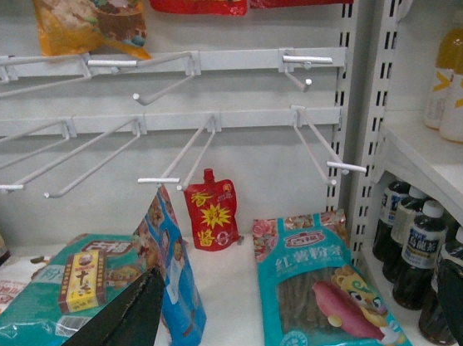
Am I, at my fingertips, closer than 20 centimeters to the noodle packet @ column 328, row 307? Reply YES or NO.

NO

